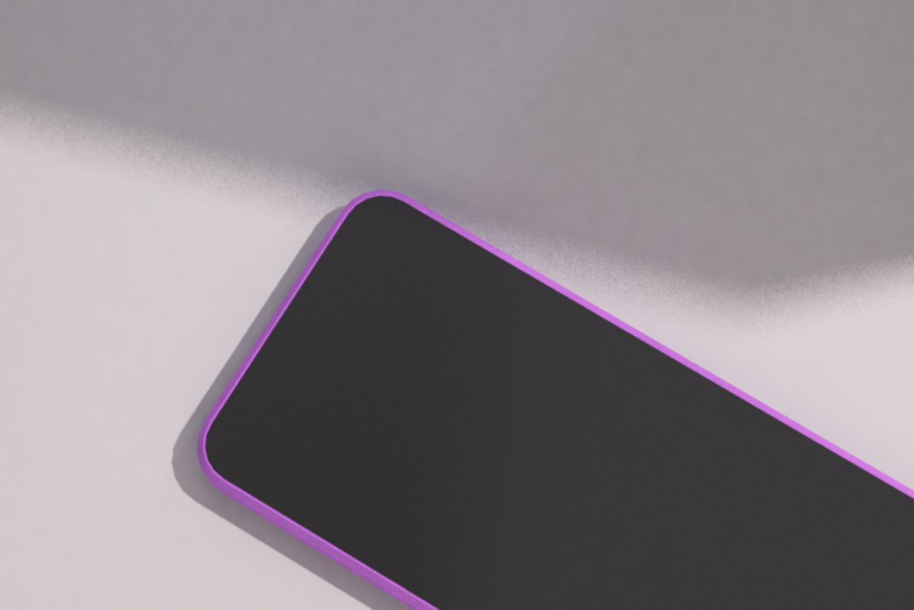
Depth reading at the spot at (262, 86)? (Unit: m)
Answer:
0.505 m
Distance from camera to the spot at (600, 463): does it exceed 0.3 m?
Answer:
yes
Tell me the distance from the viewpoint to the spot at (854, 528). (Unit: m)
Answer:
0.472 m
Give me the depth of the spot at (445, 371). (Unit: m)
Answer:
0.480 m
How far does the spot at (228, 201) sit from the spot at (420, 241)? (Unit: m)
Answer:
0.045 m
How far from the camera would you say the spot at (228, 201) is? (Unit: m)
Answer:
0.498 m
